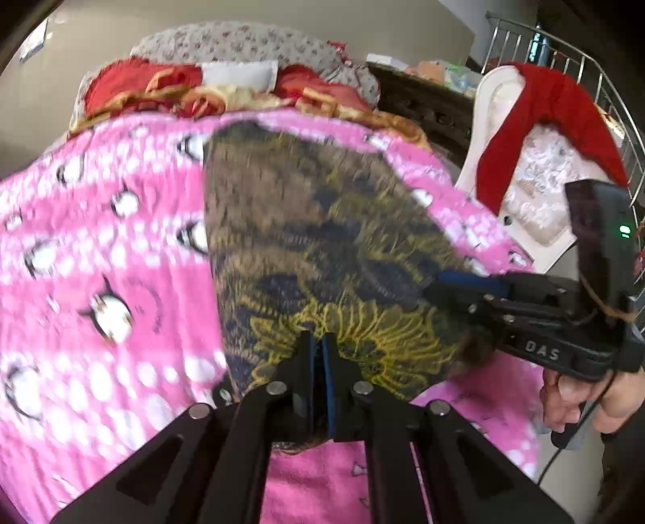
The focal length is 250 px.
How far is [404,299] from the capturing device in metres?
0.160

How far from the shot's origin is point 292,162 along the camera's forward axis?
0.224m

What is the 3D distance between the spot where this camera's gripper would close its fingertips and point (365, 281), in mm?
56

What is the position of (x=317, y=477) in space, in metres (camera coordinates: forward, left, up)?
(0.097, -0.003, -0.106)

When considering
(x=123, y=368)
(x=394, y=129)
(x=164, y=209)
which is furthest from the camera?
(x=394, y=129)

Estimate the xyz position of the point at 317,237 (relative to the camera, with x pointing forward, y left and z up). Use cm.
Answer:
(17.4, -0.4, 2.7)

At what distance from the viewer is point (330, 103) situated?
1.419ft

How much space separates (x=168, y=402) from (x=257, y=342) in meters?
0.066

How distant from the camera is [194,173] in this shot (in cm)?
23.8

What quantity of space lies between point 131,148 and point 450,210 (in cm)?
45.2

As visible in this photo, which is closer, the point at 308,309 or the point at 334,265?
the point at 308,309

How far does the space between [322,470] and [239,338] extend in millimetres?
85

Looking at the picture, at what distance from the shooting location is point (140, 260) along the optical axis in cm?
16.7

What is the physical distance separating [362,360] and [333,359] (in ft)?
0.129

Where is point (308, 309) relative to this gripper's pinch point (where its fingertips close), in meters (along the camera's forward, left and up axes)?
(0.010, 0.002, 0.015)

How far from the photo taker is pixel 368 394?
0.243ft

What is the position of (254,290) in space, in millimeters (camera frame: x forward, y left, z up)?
(135, 32, -9)

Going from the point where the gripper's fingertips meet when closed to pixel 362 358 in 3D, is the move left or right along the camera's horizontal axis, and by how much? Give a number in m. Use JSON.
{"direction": "right", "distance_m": 0.029}

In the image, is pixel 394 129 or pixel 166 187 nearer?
pixel 166 187

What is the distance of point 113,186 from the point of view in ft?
0.663

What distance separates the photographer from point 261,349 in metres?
0.118

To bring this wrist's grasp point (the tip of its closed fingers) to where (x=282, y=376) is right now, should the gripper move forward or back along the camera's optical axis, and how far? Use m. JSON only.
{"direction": "back", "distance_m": 0.045}

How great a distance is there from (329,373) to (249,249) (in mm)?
93

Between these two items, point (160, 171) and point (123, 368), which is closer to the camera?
point (123, 368)

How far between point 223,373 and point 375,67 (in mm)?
1565

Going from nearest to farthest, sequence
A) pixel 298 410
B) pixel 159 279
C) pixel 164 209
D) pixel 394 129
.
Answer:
pixel 298 410 < pixel 159 279 < pixel 164 209 < pixel 394 129

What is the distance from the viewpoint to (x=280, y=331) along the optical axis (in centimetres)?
12.6
